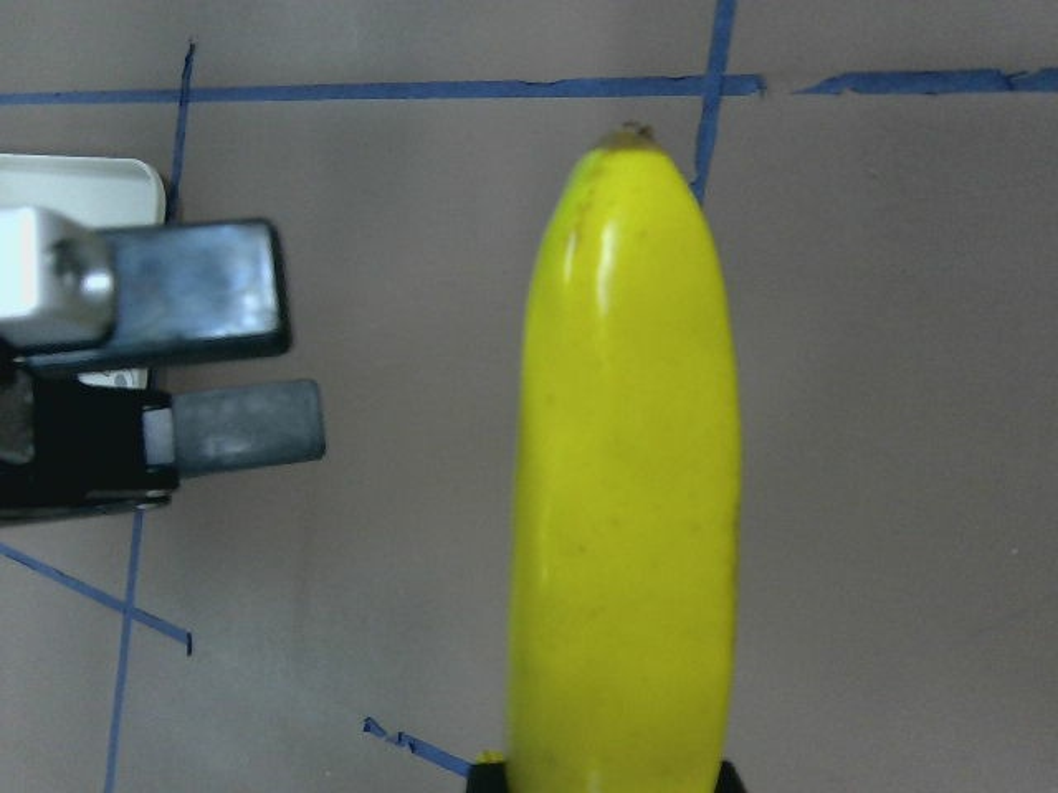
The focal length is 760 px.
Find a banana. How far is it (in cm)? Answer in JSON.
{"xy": [625, 479], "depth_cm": 11.2}
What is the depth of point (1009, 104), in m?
0.32
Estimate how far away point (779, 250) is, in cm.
36.7
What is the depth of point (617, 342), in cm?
11.2
